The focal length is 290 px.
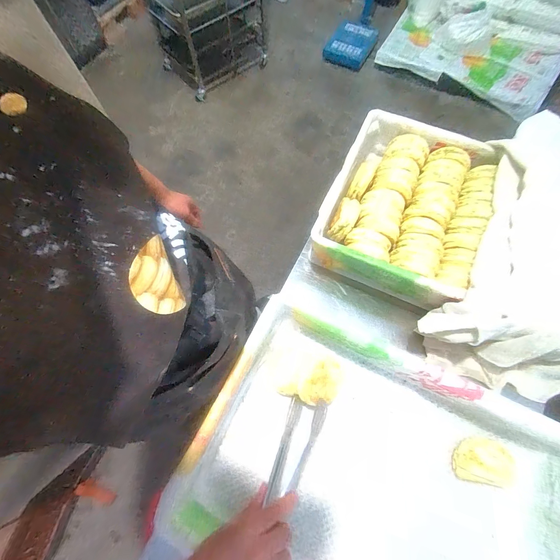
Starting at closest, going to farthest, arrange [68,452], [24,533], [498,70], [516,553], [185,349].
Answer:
[68,452] → [185,349] → [516,553] → [24,533] → [498,70]

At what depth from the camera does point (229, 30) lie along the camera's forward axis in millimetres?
2102

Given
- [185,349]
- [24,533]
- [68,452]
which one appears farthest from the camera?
[24,533]

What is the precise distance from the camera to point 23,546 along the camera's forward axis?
1.03m

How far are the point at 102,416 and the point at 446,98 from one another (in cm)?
272.7

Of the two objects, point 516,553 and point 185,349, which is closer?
point 185,349

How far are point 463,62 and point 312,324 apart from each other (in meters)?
2.49

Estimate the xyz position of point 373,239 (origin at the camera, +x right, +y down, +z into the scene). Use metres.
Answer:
(0.204, -0.088, 0.625)

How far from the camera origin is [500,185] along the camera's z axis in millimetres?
645

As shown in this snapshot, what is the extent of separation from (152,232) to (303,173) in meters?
1.84

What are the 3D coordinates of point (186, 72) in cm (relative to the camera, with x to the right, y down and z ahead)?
(-70.4, -156.7, 216.6)

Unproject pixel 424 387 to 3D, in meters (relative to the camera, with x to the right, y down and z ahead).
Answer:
(0.293, 0.219, 0.583)

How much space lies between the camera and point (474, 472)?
519 mm

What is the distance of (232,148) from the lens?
6.652 feet

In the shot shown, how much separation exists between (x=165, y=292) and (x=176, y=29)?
248.5 centimetres

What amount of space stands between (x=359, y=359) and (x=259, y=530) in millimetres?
351

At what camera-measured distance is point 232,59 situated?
2.24 metres

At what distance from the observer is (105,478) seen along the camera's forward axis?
1260 millimetres

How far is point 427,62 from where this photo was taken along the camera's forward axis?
2073 mm

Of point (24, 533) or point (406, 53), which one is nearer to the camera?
point (24, 533)

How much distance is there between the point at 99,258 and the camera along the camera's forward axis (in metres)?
0.24

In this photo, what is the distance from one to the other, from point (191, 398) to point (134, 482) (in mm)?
1192

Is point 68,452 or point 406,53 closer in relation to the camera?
point 68,452
